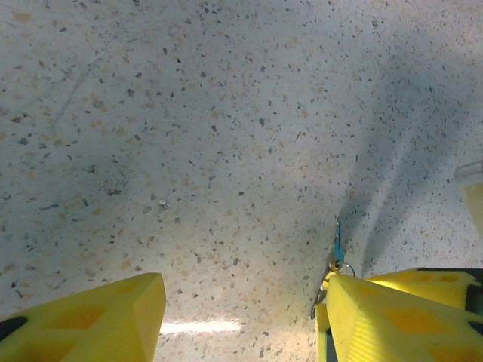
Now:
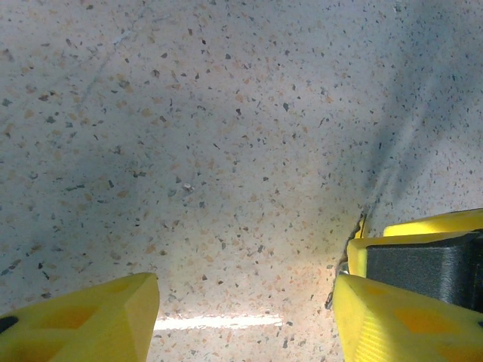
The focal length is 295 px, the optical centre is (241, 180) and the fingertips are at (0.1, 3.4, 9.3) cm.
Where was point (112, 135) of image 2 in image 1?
[87, 154]
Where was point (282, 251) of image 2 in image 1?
[258, 263]
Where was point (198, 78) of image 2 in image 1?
[173, 97]
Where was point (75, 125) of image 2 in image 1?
[49, 146]
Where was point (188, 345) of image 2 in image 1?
[163, 358]
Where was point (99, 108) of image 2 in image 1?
[73, 128]
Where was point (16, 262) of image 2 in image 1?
out of view
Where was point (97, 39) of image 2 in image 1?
[71, 61]
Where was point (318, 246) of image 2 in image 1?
[295, 258]
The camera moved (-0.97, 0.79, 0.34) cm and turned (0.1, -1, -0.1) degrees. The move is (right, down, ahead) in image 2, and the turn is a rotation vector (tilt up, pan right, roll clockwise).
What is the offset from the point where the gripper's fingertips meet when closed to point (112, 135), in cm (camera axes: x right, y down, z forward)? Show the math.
Match in image 1: (87, 154)
Lens distortion: small
With the camera's turn undone = (87, 154) rotated by (-0.1, 1, 0.1) degrees = (94, 154)
Shift in y = 154 − 135 = 19 px
Pixels from centre = 154 − 180 = -26 px
Depth = (focal length × move down − pixels from centre × move ahead) / shift = (295 × 0.79 − (-26) × 0.34) / 19 = (233.05 − (-8.84)) / 19 = 241.89 / 19 = 12.7 cm
Right of the camera = (x − centre x) × depth / focal length = (112 − 241) × 12.7 / 295 = -5.6 cm
Down from the camera = (y − centre y) × depth / focal length = (135 − 180) × 12.7 / 295 = -1.9 cm
From the fingertips = (right, down, depth) − fingertips = (-5.6, -1.9, 12.7) − (0.1, 3.4, 9.3) = (-5.7, -5.3, 3.4) cm
Between the fingers? no
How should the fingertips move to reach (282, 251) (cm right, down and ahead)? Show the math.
Match in image 1: (258, 263)
Lens distortion: small
With the camera's turn undone = (258, 263) rotated by (-0.1, 1, 0.1) degrees = (263, 264)
Shift in x = 263 − 282 = -19 px
Pixels from centre = 263 − 241 = 22 px
Depth = (focal length × move right − pixels from centre × move ahead) / shift = (295 × (-0.97) − 22 × 0.34) / (-19) = (-286.15 − 7.48) / (-19) = -293.63 / (-19) = 15.5 cm
Right of the camera = (x − centre x) × depth / focal length = (282 − 241) × 15.5 / 295 = 2.2 cm
Down from the camera = (y − centre y) × depth / focal length = (251 − 180) × 15.5 / 295 = 3.7 cm
From the fingertips = (right, down, depth) − fingertips = (2.2, 3.7, 15.5) − (0.1, 3.4, 9.3) = (2.1, 0.3, 6.2) cm
Between the fingers? no
